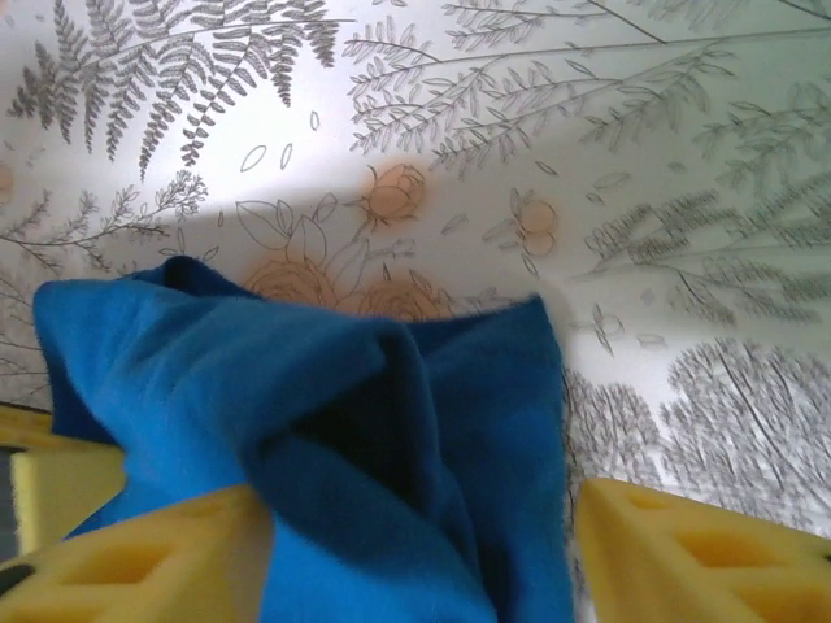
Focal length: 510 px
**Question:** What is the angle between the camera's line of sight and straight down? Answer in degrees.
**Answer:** About 19°

